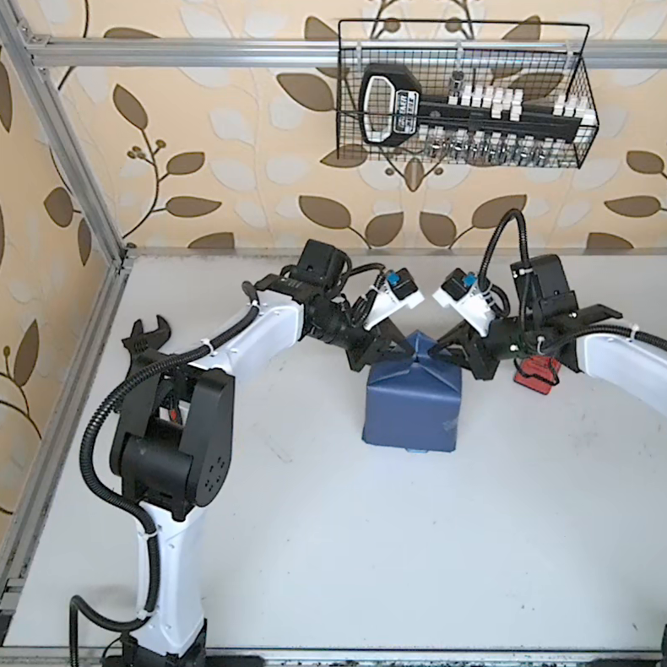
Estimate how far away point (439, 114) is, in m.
0.861
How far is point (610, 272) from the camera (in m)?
1.204
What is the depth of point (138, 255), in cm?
124.6
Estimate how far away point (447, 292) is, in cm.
82.8
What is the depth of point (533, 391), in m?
1.020
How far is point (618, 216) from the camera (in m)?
1.195
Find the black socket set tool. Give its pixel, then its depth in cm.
(467, 123), 86.9 cm
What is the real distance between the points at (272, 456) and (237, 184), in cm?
50.1
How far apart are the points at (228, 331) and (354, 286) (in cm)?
25.3
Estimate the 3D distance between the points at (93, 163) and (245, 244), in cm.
30.8
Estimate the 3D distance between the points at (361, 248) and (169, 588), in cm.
78.9
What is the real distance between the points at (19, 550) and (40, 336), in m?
0.328
